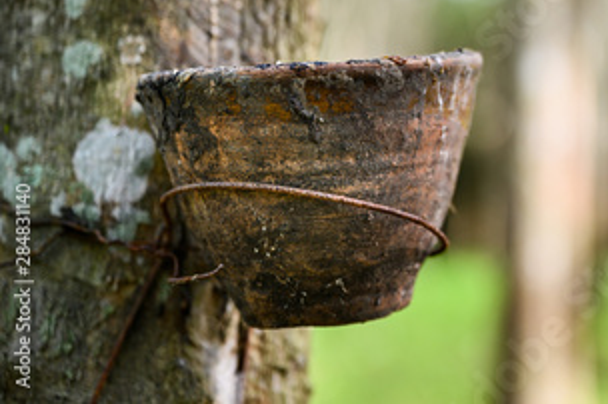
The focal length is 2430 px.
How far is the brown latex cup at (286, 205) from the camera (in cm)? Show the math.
Edges: (135, 98), (475, 98)
Actual span ~ 11.8 cm
Span in the image = 475 - 135 = 340 px
Distance = focal length * actual span / span in the image = 2430 * 11.8 / 340 = 84.3 cm
